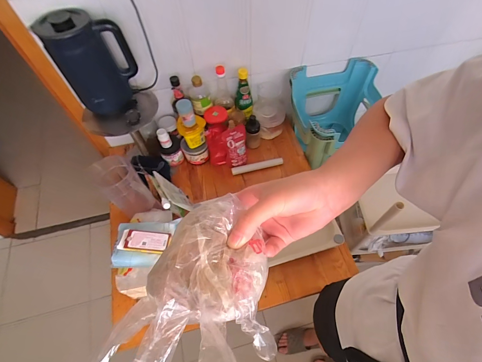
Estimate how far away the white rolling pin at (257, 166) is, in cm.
101.6
